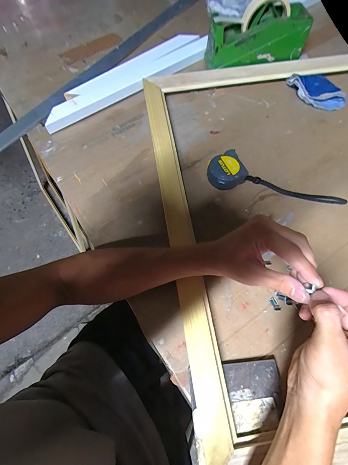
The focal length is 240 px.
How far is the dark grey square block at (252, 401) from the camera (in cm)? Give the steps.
Edge pixels: (248, 359), (263, 432)
Physical size ≈ 9.5 cm
Size in pixels = √((263 - 248)² + (432 - 359)²) = 75 px
Depth = focal length × physical size / size in pixels = 240 × 9.5 / 75 = 30.4 cm
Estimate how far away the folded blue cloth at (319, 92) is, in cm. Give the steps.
Edge pixels: (295, 74), (339, 109)
Physical size ≈ 11.9 cm
Size in pixels = √((339 - 295)² + (109 - 74)²) = 56 px
Depth = focal length × physical size / size in pixels = 240 × 11.9 / 56 = 51.0 cm
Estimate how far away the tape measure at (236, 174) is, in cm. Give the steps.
Edge pixels: (209, 183), (347, 201)
Physical size ≈ 24.5 cm
Size in pixels = √((347 - 209)² + (201 - 183)²) = 139 px
Depth = focal length × physical size / size in pixels = 240 × 24.5 / 139 = 42.3 cm
